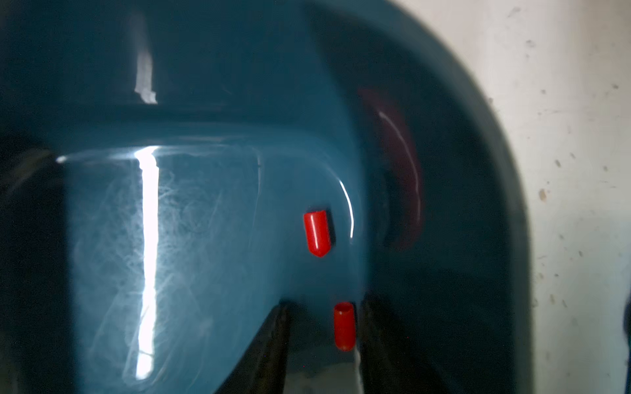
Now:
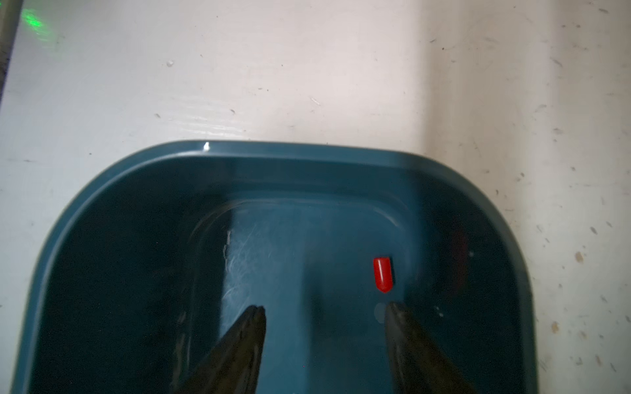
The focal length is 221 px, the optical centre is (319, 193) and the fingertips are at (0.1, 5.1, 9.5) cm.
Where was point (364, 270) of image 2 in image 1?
[295, 232]
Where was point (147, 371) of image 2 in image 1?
out of view
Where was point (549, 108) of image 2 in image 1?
[523, 12]
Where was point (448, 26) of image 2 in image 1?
out of view
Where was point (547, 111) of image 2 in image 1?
[521, 17]
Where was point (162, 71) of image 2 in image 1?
out of view
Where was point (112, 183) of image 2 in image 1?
out of view
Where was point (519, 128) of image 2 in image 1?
[489, 39]
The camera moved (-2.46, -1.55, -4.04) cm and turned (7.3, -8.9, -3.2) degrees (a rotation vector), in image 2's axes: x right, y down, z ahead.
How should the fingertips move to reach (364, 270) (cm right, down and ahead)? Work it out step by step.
Match in image 1: (295, 232)
Lens distortion: small
Corrected for the turn = (295, 232) rotated by (-7.3, 8.9, 3.2) degrees = (326, 261)
Disparity in x = 326 - 364 = -38 px
Pixels from centre = 326 - 319 = 7 px
Depth = (focal length * move right - pixels from centre * move ahead) / disparity = (221 * (-2.46) - 7 * (-4.04)) / (-38) = (-543.66 - (-28.28)) / (-38) = -515.38 / (-38) = 13.6 cm
Right of the camera ≈ 2.8 cm
Down from the camera ≈ 4.4 cm
Offset = (right, down, depth) - fingertips = (2.8, 4.4, 13.6) - (0.1, 5.1, 9.5) = (2.7, -0.7, 4.1) cm
If I closed now, would that point be between the fingertips? no
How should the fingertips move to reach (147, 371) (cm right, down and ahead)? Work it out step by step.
Match in image 1: out of view, so can't triangulate
Depth ≈ 11.2 cm
Right of the camera ≈ -8.8 cm
Down from the camera ≈ 8.5 cm
Offset = (right, down, depth) - fingertips = (-8.8, 8.5, 11.2) - (0.1, 5.1, 9.5) = (-8.9, 3.4, 1.7) cm
If I closed now, would that point be between the fingertips? no
